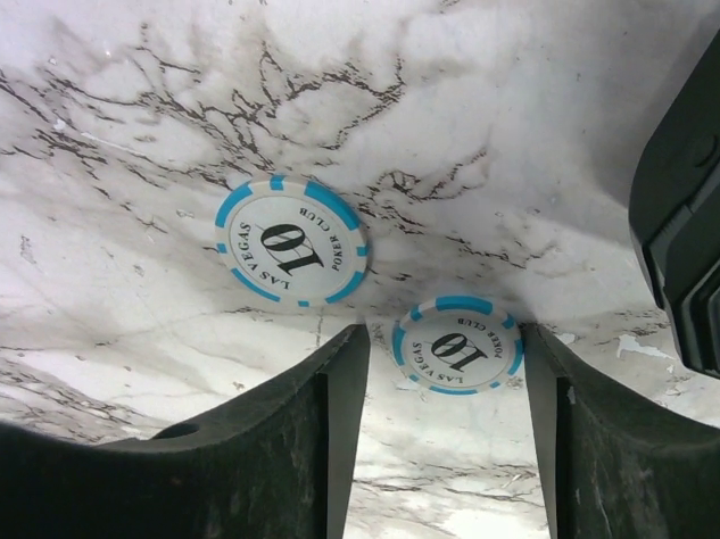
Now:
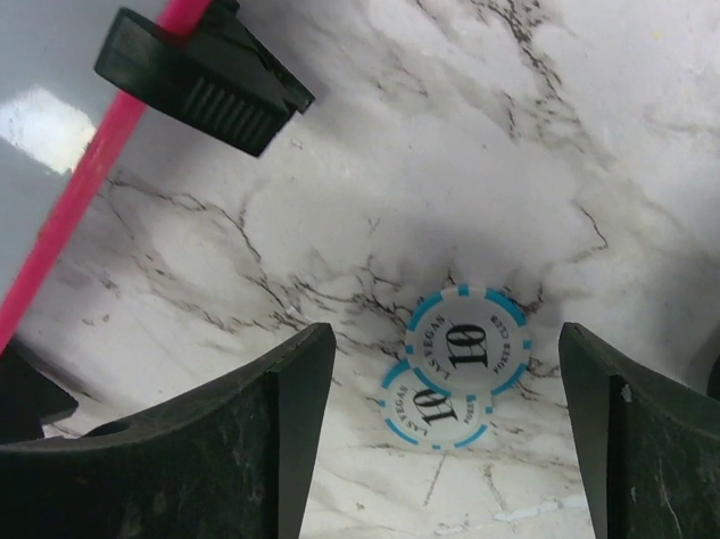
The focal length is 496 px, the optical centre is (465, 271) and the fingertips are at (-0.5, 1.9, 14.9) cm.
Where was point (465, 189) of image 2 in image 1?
out of view
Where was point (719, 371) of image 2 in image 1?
[645, 164]
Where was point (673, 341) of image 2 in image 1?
[593, 134]
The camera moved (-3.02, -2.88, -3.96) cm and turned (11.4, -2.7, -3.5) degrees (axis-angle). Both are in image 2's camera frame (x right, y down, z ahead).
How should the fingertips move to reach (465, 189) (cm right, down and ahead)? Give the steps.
Same point in image 1: out of view, so can't triangulate
Estimated depth ~ 14.1 cm
Right of the camera = (x - centre x) * depth / focal length = (465 - 465) * 14.1 / 496 = 0.0 cm
Down from the camera = (y - centre y) * depth / focal length = (189 - 271) * 14.1 / 496 = -2.3 cm
From the fingertips = (right, down, depth) - fingertips = (0.0, -2.3, 14.1) - (-0.5, 1.9, 14.9) = (0.5, -4.2, -0.8) cm
If I closed now, would that point be between the fingertips? no
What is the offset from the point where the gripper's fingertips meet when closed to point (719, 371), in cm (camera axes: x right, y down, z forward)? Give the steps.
Same point in image 1: (645, 164)
Lens distortion: small
Corrected for the turn = (645, 164) rotated by (-11.4, 2.7, 3.5) degrees = (671, 275)
Disparity in y = 275 - 371 = -96 px
Pixels from centre = 275 - 271 = 4 px
Depth = (focal length * move down - pixels from centre * move ahead) / disparity = (496 * (-2.88) - 4 * (-3.96)) / (-96) = (-1428.48 - (-15.84)) / (-96) = -1412.64 / (-96) = 14.7 cm
Right of the camera = (x - centre x) * depth / focal length = (719 - 465) * 14.7 / 496 = 7.5 cm
Down from the camera = (y - centre y) * depth / focal length = (371 - 271) * 14.7 / 496 = 3.0 cm
From the fingertips = (right, down, depth) - fingertips = (7.5, 3.0, 14.7) - (-0.5, 1.9, 14.9) = (8.0, 1.1, -0.2) cm
If I closed now, would that point be between the fingertips? no
